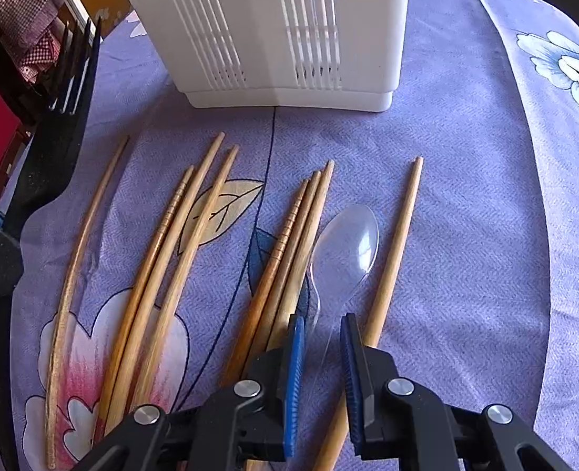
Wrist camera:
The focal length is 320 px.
Distance of pixel (463, 379) from the lens (inches)?
Answer: The depth is 4.3 inches.
Find the depth of pixel (328, 24). In inches, please.
Answer: It's roughly 4.8 inches from the lens.
Which sits in front relative to the camera, pixel (92, 307) or pixel (296, 349)?
Answer: That's pixel (296, 349).
What distance separates pixel (92, 307) from pixel (296, 349) (inches)?
Answer: Close to 4.9 inches.
